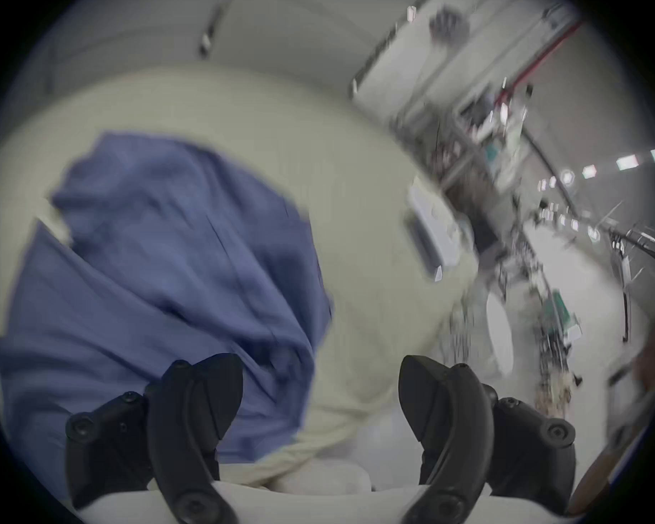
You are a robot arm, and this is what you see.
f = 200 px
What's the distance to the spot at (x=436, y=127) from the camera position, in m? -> 1.599 m.
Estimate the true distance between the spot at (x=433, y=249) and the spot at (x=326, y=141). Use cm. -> 36.7 cm.
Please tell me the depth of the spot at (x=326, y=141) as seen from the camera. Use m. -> 0.418 m.
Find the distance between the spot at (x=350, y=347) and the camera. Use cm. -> 23.8 cm.
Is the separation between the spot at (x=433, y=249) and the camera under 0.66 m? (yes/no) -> Yes.
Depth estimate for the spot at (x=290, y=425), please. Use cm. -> 13.0 cm.
